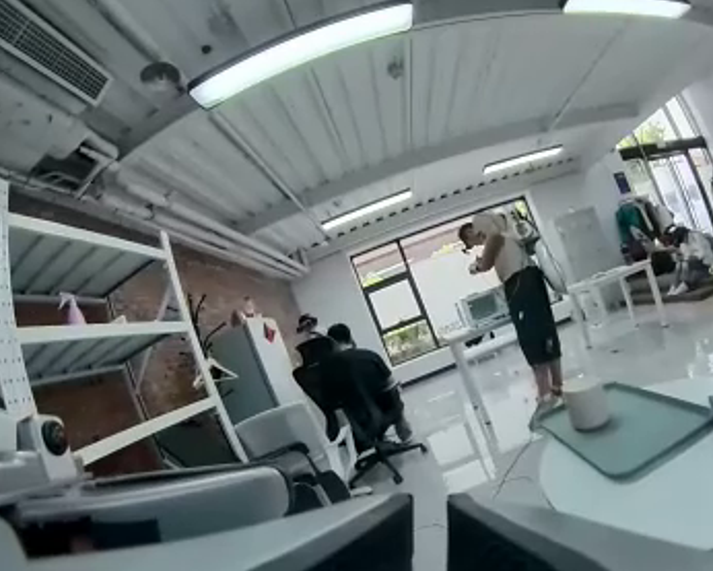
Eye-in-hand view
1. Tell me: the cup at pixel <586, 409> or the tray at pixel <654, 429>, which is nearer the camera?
The tray
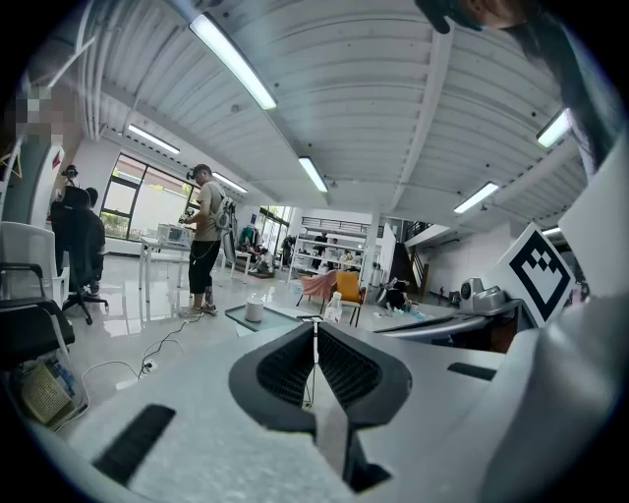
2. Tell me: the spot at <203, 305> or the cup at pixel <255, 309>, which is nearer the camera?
The cup at pixel <255, 309>
